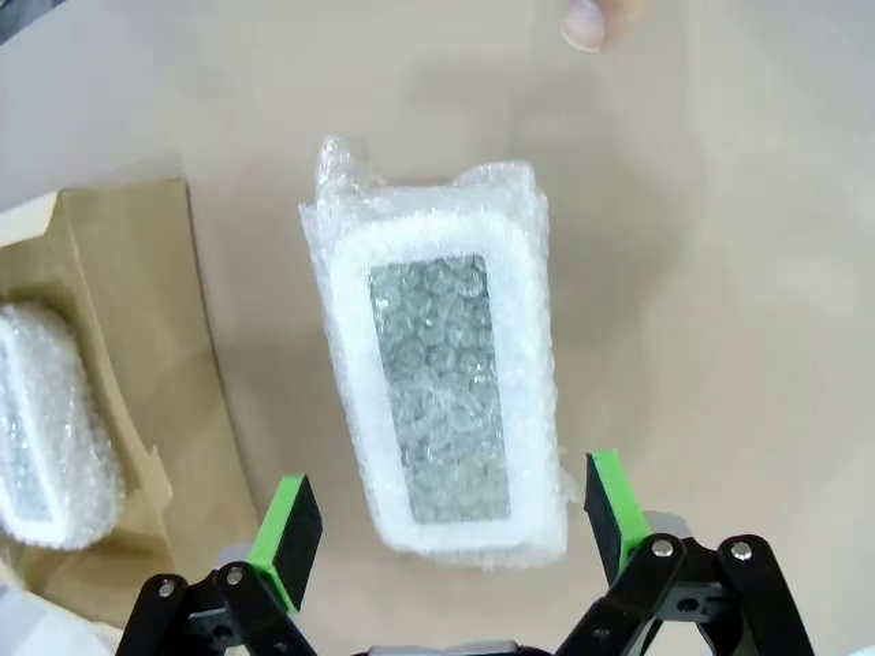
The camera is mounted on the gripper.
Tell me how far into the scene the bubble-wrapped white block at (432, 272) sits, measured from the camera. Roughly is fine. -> 16 centimeters
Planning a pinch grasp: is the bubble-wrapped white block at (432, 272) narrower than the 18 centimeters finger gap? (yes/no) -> yes
